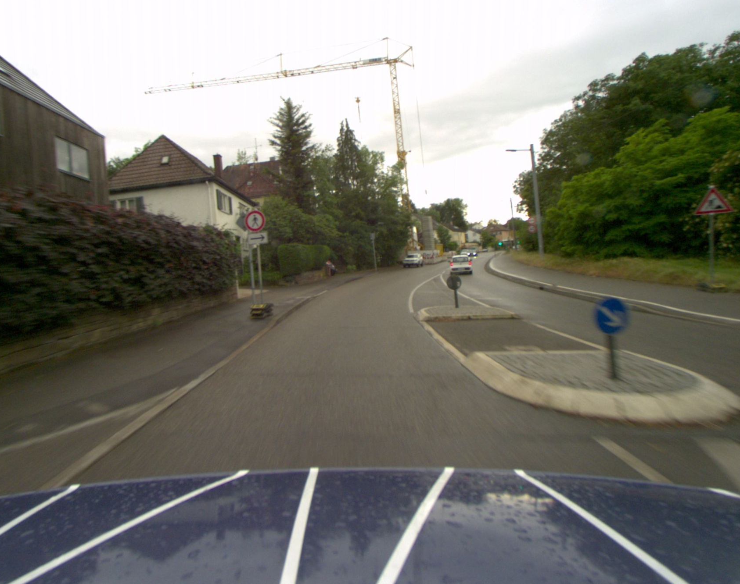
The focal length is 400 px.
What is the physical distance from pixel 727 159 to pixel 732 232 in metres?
3.02

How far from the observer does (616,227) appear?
23205mm

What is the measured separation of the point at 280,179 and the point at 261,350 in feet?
101

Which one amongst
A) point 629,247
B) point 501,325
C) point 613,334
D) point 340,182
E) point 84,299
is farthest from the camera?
point 340,182

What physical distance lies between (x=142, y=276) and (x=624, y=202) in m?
21.7

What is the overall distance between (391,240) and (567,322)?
3940 centimetres

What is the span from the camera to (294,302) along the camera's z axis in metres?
15.0

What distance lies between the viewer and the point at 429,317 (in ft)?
35.2

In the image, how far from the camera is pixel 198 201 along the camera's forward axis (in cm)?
2394

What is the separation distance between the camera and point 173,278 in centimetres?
965

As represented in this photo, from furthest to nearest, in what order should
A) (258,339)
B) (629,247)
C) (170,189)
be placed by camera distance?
1. (170,189)
2. (629,247)
3. (258,339)

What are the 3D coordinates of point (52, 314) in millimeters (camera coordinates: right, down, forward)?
(-5077, 361, 5730)

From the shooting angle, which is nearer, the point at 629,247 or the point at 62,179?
the point at 62,179

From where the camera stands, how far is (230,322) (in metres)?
10.5

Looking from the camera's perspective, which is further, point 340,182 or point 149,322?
point 340,182

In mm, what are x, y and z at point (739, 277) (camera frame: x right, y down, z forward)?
(11071, -502, 13987)

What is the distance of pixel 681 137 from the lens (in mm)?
24087

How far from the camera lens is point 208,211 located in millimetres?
24020

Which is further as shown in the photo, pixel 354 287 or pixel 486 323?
pixel 354 287

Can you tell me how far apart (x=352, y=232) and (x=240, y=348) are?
3493 centimetres

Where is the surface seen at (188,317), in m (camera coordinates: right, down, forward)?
(-5.38, 0.75, 11.12)

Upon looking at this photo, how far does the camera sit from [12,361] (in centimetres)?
523

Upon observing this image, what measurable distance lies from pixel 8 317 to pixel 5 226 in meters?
1.27
